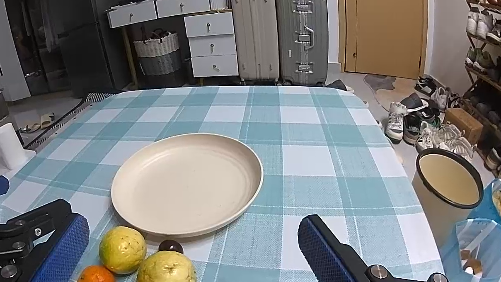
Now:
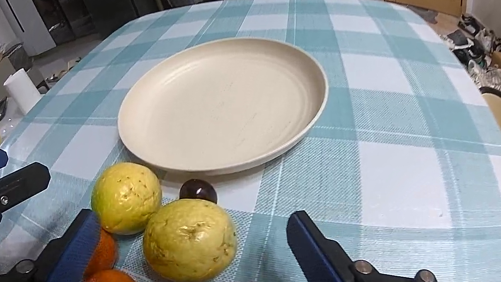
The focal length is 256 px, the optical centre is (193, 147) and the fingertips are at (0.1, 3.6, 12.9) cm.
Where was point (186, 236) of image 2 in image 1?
[167, 270]
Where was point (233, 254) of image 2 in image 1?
out of view
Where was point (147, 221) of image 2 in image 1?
[138, 265]
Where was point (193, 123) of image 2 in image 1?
[166, 200]
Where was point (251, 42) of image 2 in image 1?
[211, 138]
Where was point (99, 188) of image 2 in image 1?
[107, 242]
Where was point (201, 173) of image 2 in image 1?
[172, 236]
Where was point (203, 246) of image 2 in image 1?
[176, 276]
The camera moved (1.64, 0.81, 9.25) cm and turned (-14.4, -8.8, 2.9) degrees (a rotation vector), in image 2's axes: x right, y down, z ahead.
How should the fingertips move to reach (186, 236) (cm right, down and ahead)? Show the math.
Same point in image 1: (167, 270)
Lens distortion: too large to triangulate
Depth by eye ≈ 11.4 cm
Right of the camera = (x − centre x) × depth / focal length = (186 − 193) × 11.4 / 256 = -0.3 cm
Down from the camera = (y − centre y) × depth / focal length = (236 − 147) × 11.4 / 256 = 4.0 cm
From the fingertips = (right, down, depth) − fingertips = (-0.3, 4.0, 11.4) − (0.1, 3.6, 12.9) = (-0.4, 0.4, -1.5) cm
If I closed now, would that point be between the fingertips? yes
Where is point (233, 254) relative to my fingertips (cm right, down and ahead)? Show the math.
Same point in image 1: out of view, so can't triangulate
Depth by eye ≈ 12.2 cm
Right of the camera ≈ 2.0 cm
Down from the camera ≈ 5.5 cm
From the fingertips = (right, down, depth) − fingertips = (2.0, 5.5, 12.2) − (0.1, 3.6, 12.9) = (1.9, 1.9, -0.7) cm
If I closed now, would that point be between the fingertips? maybe
